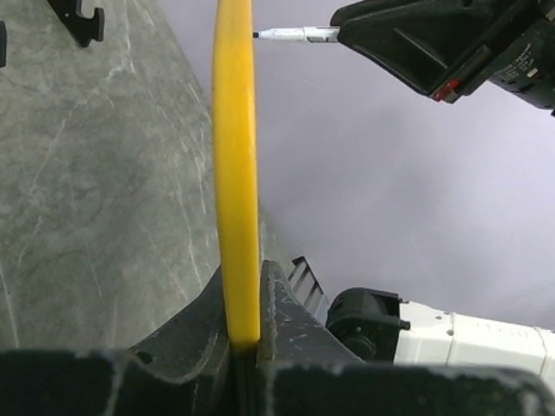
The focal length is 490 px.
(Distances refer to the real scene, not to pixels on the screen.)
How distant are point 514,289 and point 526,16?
1.761 feet

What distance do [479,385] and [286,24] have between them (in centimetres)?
74.1

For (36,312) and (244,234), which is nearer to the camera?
(244,234)

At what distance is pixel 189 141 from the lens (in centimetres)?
60.5

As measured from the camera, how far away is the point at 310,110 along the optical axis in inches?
29.09

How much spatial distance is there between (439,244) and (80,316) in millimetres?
563

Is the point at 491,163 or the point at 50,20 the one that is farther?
the point at 491,163

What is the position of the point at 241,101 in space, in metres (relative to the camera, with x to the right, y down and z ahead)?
(-0.005, -0.015, 0.070)

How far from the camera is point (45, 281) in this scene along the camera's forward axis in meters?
0.315

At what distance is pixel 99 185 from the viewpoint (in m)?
0.409

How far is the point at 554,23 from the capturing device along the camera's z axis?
1.049 ft

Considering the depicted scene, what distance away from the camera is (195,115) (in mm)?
657

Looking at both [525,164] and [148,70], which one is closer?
[148,70]

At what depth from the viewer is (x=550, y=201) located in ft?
2.286

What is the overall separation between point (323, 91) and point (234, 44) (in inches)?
26.57

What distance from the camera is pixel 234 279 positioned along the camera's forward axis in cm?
7.9

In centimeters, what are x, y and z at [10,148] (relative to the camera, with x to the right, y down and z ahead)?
(-18.5, -4.2, 33.7)

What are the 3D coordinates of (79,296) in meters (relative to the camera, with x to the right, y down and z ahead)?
(-0.137, 0.061, 0.335)

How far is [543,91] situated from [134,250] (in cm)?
34.6

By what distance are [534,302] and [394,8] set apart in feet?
1.941

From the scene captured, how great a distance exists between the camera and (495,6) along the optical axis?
29.7 cm

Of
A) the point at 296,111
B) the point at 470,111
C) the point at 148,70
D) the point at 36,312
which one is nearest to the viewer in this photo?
the point at 36,312

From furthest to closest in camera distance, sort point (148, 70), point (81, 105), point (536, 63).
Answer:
point (148, 70), point (81, 105), point (536, 63)
